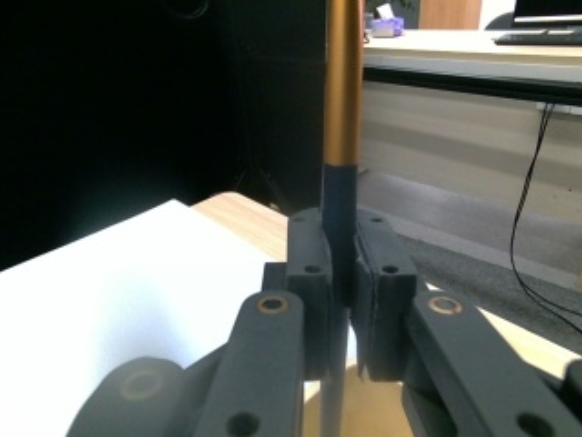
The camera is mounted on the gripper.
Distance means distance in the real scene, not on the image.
line length the spot at (84, 190) to the spot at (382, 315):
104 cm
viewer distance to the spot at (70, 341):
38 cm
additional distance the spot at (566, 281) beyond the spot at (382, 315):
124 cm
deeper of the spot at (150, 254) and the spot at (84, 215):
the spot at (84, 215)
the spot at (490, 62) depth:
104 cm
